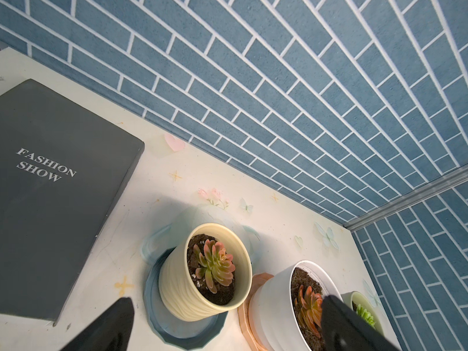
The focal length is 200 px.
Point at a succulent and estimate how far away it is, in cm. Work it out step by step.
Location: (218, 268)
Opposite edges: (201, 267), (233, 264)
Size in the image = √((233 − 201)² + (267 − 264)²) = 32 px
True size ≈ 4.2 cm
Depth = focal length × true size / size in the image = 200 × 4.2 / 32 = 26.2 cm
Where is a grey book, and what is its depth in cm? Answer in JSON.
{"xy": [44, 162], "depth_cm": 25.8}
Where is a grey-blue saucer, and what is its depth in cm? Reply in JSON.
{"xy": [189, 335], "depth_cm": 27.8}
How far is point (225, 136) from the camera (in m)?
0.531
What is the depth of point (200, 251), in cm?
26.8
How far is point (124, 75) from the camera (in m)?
0.430
